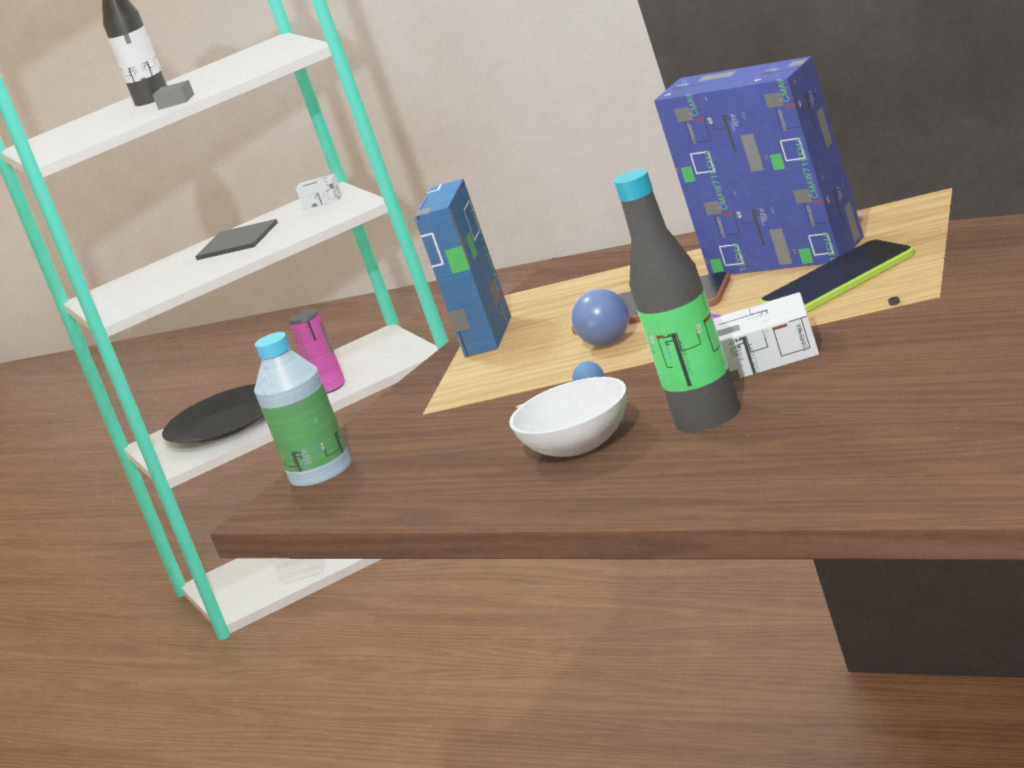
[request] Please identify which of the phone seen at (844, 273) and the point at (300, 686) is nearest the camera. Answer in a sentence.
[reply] The phone seen at (844, 273) is nearer the lens.
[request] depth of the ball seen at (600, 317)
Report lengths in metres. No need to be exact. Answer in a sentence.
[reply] The ball seen at (600, 317) sits about 2.4 meters away.
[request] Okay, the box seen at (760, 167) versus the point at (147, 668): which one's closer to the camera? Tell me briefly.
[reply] Closer: the box seen at (760, 167)
